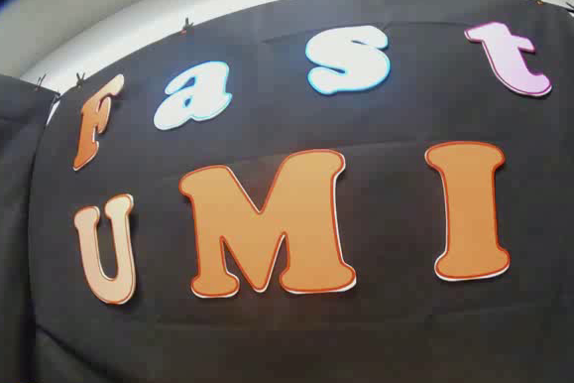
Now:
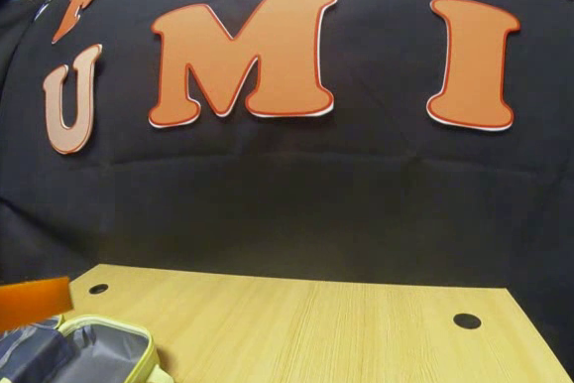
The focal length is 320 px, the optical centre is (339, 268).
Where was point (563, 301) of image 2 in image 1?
out of view
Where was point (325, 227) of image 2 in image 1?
[360, 378]
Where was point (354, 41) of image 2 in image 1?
[365, 209]
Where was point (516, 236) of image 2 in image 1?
[527, 357]
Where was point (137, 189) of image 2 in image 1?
[183, 344]
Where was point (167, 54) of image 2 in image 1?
[199, 221]
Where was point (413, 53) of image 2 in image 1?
[417, 216]
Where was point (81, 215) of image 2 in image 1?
[126, 359]
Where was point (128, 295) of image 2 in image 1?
out of view
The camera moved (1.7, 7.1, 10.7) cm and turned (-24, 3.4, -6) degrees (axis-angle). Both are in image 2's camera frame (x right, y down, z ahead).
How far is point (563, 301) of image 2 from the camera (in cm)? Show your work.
In image 1: out of view, so can't triangulate
Depth ≈ 62.9 cm
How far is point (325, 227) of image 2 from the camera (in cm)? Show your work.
In image 1: (360, 378)
Lens distortion: too large to triangulate
Depth ≈ 61.9 cm
